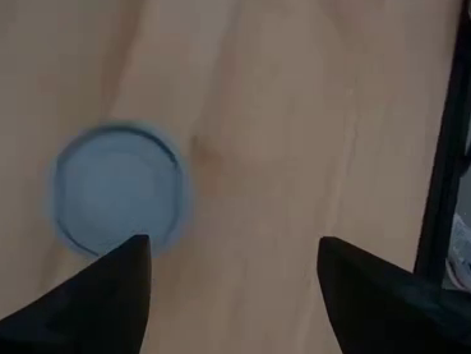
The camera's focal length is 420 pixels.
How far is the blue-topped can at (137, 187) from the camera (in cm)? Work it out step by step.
Physical span ≈ 6.1 cm
Edges: (52, 194), (189, 183)
Span in pixels = sqrt((189 - 52)^2 + (194 - 183)^2) = 137 px
Distance = focal length * physical span / span in pixels = 420 * 6.1 / 137 = 18.7 cm
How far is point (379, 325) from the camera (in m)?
0.077
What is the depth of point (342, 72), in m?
0.250
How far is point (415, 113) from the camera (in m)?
0.257
